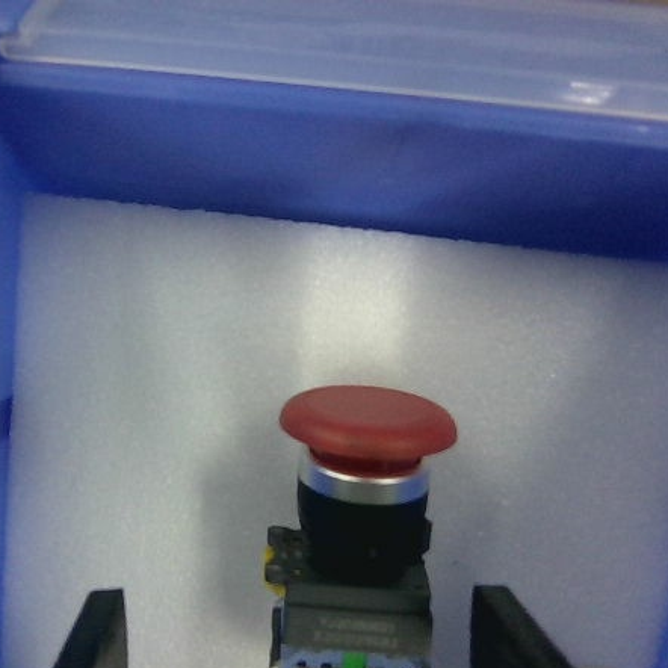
How far must the end effector travel sideways and vertically to aim directly at the red button located at 366,499? Not visible? Then just say "None". -> Right: 1.4 centimetres, up: 3.0 centimetres
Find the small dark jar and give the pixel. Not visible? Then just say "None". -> None
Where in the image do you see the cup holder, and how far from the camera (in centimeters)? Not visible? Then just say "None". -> None
